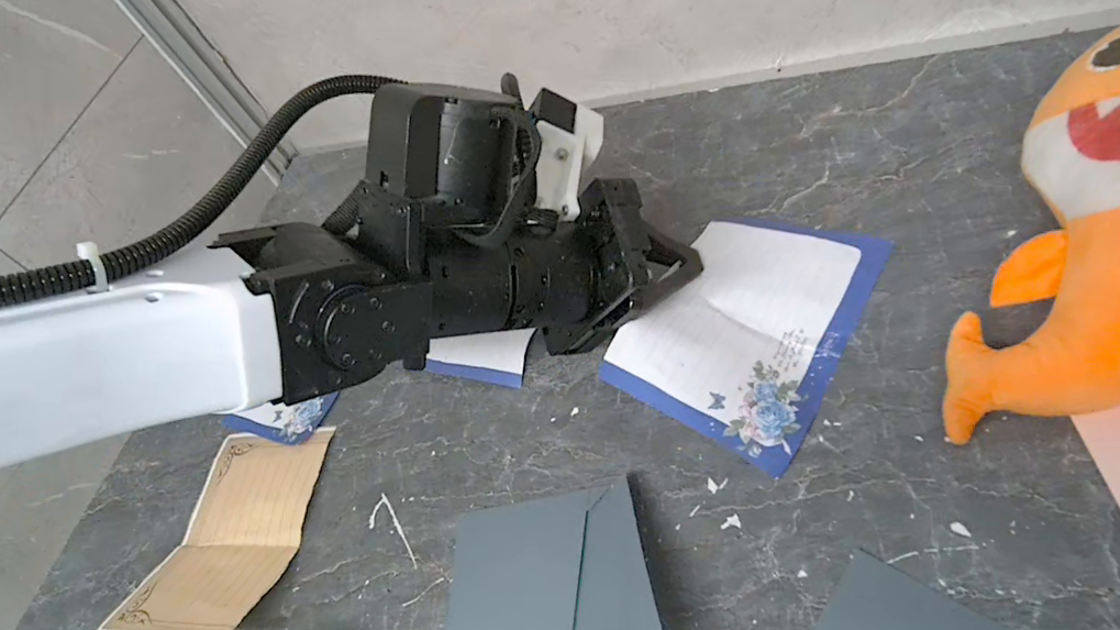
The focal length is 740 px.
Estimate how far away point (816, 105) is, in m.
0.551
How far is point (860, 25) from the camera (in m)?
0.561
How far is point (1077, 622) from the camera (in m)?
0.322
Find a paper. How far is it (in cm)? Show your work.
Location: (730, 355)
Edge pixels: (688, 424), (798, 230)
Size in pixels = sqrt((798 - 688)^2 + (424 - 230)^2) = 223 px
True size: about 14.8 cm
Distance from the camera = focal length * true size / size in pixels = 740 * 14.8 / 223 = 49.1 cm
